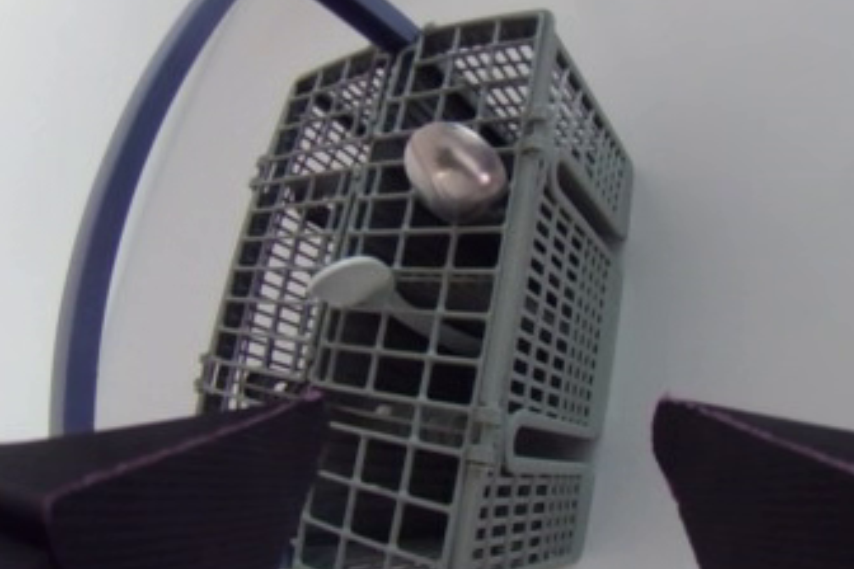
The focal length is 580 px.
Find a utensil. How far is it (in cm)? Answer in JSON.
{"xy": [453, 166], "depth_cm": 17.6}
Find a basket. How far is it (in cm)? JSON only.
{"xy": [453, 486], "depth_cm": 16.7}
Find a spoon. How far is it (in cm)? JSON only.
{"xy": [352, 283], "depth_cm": 18.6}
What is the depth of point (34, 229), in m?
0.481
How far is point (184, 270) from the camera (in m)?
0.495
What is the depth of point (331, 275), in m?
0.180
